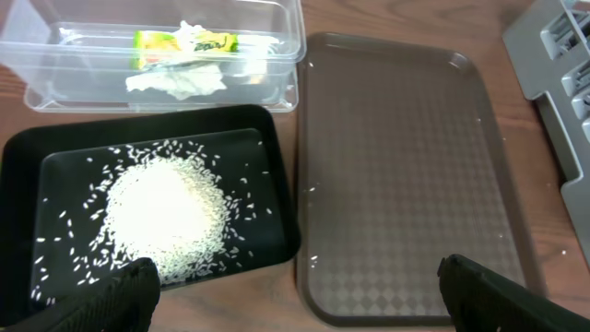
Query: Must the jaws be moved left so they line up with the black tray at (48, 171)? True or false?
Result: true
Query: What's the forward offset of the black tray at (48, 171) from the fingertips along the tool axis, in m? Leave out the unit.
Result: 0.218
